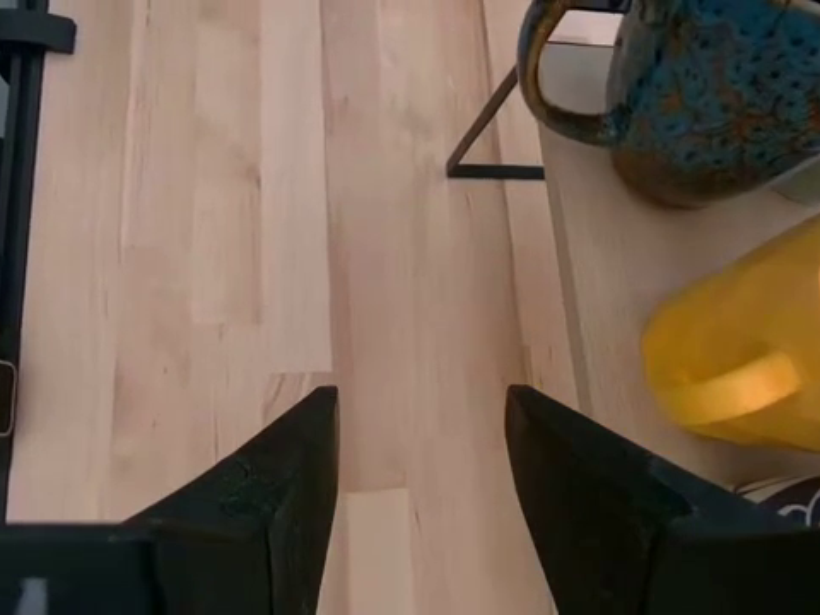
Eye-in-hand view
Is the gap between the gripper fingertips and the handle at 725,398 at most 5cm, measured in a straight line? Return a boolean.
False
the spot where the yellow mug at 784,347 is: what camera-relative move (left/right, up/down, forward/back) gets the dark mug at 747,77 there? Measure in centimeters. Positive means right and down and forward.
(0.4, 8.9, -1.2)
